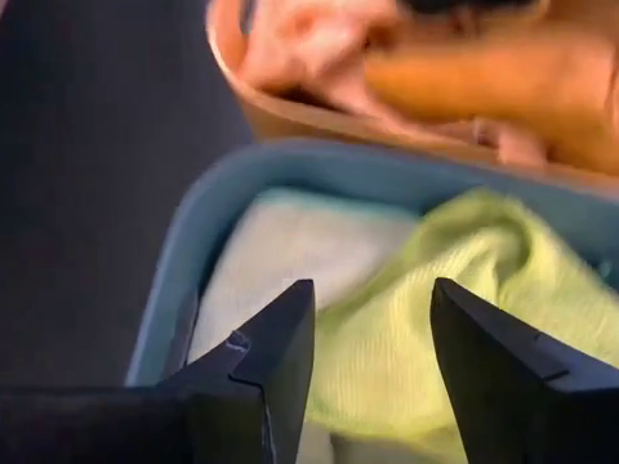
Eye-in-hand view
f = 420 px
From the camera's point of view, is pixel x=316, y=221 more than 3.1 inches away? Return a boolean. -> True
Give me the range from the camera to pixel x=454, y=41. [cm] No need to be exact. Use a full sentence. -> The z-distance from the camera to pixel x=454, y=41 is 19 centimetres.
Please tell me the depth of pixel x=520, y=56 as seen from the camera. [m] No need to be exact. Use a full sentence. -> Seen from the camera, pixel x=520, y=56 lies at a depth of 0.18 metres.
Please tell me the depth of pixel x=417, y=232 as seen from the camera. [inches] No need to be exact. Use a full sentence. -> The distance between the lens and pixel x=417, y=232 is 7 inches.
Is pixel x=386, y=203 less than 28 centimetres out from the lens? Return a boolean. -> True
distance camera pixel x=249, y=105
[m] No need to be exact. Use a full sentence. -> Seen from the camera, pixel x=249, y=105 lies at a depth of 0.19 metres.
